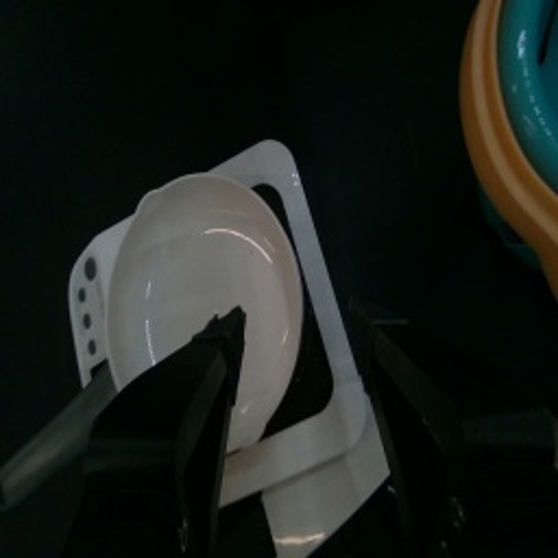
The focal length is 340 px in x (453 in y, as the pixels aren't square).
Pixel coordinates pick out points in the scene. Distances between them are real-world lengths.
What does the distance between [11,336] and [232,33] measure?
25.3 centimetres

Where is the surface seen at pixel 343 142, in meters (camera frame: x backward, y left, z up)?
(-0.234, -0.043, 0.069)

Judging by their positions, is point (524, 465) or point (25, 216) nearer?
point (524, 465)

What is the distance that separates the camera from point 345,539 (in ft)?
0.66

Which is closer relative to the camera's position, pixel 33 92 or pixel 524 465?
pixel 524 465

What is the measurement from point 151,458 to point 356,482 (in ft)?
0.53

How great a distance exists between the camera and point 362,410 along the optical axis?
0.663ft

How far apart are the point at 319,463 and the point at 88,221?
22.5 cm

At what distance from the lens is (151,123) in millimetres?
272

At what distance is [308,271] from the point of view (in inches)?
8.61

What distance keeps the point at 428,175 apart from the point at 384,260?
2.02 inches

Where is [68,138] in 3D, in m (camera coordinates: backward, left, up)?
(-0.289, 0.181, 0.089)

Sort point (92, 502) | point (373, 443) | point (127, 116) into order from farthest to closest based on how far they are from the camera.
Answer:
point (127, 116) > point (373, 443) > point (92, 502)

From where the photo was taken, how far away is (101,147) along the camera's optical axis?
28.1 centimetres

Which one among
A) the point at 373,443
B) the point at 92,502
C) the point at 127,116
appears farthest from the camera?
the point at 127,116

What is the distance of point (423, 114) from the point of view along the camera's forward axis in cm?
22.8

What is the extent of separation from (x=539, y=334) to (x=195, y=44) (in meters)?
0.28

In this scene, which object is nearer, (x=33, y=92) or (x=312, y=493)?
(x=312, y=493)

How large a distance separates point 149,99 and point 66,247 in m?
0.11

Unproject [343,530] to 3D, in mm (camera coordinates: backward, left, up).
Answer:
(-200, -37, -112)

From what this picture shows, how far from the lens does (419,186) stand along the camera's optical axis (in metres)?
0.22

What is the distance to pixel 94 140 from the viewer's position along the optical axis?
0.28 metres

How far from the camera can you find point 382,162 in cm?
22.8
